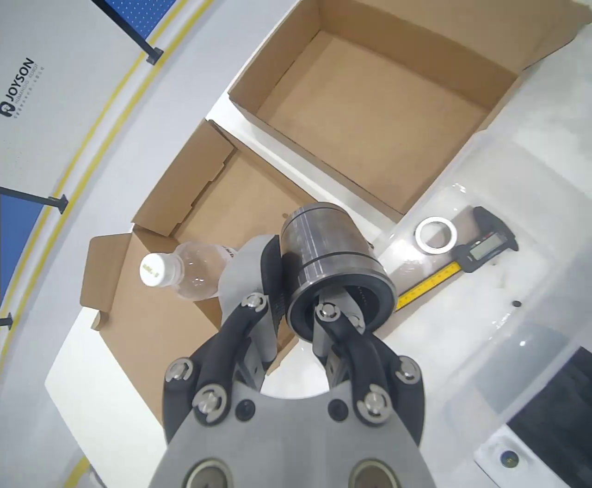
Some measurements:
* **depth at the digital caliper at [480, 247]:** 0.264 metres
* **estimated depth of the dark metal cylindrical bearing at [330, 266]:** 0.102 metres
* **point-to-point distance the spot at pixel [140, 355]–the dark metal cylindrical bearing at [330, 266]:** 0.460 metres
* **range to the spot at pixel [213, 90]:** 1.433 metres
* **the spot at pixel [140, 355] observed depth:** 0.398 metres
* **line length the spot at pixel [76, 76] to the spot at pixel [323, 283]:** 2.406 metres
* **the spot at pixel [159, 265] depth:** 0.189 metres
